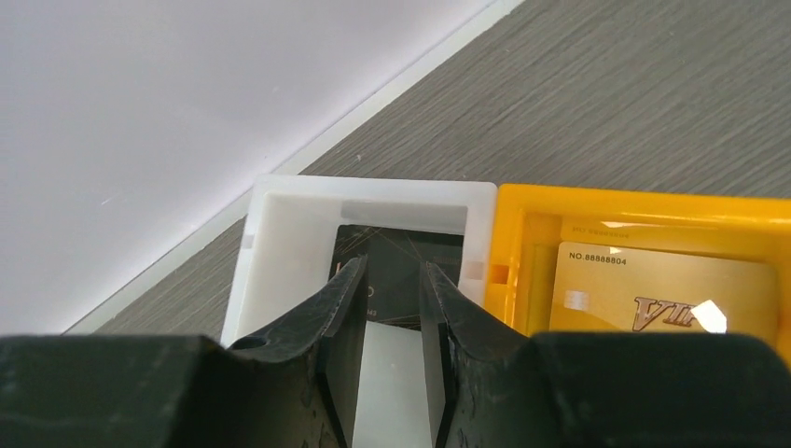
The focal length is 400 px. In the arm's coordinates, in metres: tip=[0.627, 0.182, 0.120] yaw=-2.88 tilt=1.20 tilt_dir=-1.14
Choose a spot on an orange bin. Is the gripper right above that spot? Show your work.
Orange bin: at (710, 226)
Spot straight below the gripper: (459, 296)
Offset right in the picture ≈ 0.104 m
Offset up in the picture ≈ 0.010 m
Picture right, in the arm's axes = (cos(yaw), sin(yaw)) = (cos(-2.88), sin(-2.88)) = (-0.966, -0.259)
Picture up, in the arm's axes = (-sin(yaw), cos(yaw)) = (0.259, -0.966)
Move = offset right * picture right + offset up * picture up = 0.104 * (-0.966, -0.259) + 0.010 * (0.259, -0.966) = (-0.098, -0.037) m
Target = tip + move = (0.627, 0.182) + (-0.098, -0.037) = (0.529, 0.145) m
Length of the move = sqrt((-0.098)^2 + (-0.037)^2) = 0.105 m
Lined up (within 0.02 m)? 0.105 >= 0.02, so no
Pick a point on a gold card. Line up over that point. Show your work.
Gold card: at (635, 289)
Spot straight below the gripper: (459, 296)
Offset right in the picture ≈ 0.086 m
Offset up in the picture ≈ -0.003 m
Picture right, in the arm's axes = (cos(yaw), sin(yaw)) = (cos(-2.88), sin(-2.88)) = (-0.966, -0.259)
Picture up, in the arm's axes = (-sin(yaw), cos(yaw)) = (0.259, -0.966)
Move = offset right * picture right + offset up * picture up = 0.086 * (-0.966, -0.259) + (-0.003) * (0.259, -0.966) = (-0.084, -0.019) m
Target = tip + move = (0.627, 0.182) + (-0.084, -0.019) = (0.543, 0.163) m
Length of the move = sqrt((-0.084)^2 + (-0.019)^2) = 0.086 m
Lined up before moving (within 0.02 m)? 0.086 >= 0.02, so no
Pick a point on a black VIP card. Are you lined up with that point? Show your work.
Black VIP card: at (399, 249)
Spot straight below the gripper: (459, 296)
Offset right in the picture ≈ -0.027 m
Offset up in the picture ≈ 0.025 m
Picture right, in the arm's axes = (cos(yaw), sin(yaw)) = (cos(-2.88), sin(-2.88)) = (-0.966, -0.259)
Picture up, in the arm's axes = (-sin(yaw), cos(yaw)) = (0.259, -0.966)
Move = offset right * picture right + offset up * picture up = -0.027 * (-0.966, -0.259) + 0.025 * (0.259, -0.966) = (0.033, -0.017) m
Target = tip + move = (0.627, 0.182) + (0.033, -0.017) = (0.660, 0.165) m
Length of the move = sqrt(0.033^2 + (-0.017)^2) = 0.037 m
Lined up (within 0.02 m)? 0.037 >= 0.02, so no
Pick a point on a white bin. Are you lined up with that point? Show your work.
White bin: at (303, 204)
Spot straight below the gripper: (459, 296)
Offset right in the picture ≈ -0.059 m
Offset up in the picture ≈ 0.041 m
Picture right, in the arm's axes = (cos(yaw), sin(yaw)) = (cos(-2.88), sin(-2.88)) = (-0.966, -0.259)
Picture up, in the arm's axes = (-sin(yaw), cos(yaw)) = (0.259, -0.966)
Move = offset right * picture right + offset up * picture up = -0.059 * (-0.966, -0.259) + 0.041 * (0.259, -0.966) = (0.068, -0.024) m
Target = tip + move = (0.627, 0.182) + (0.068, -0.024) = (0.695, 0.158) m
Length of the move = sqrt(0.068^2 + (-0.024)^2) = 0.072 m
Lined up (within 0.02 m)? 0.072 >= 0.02, so no
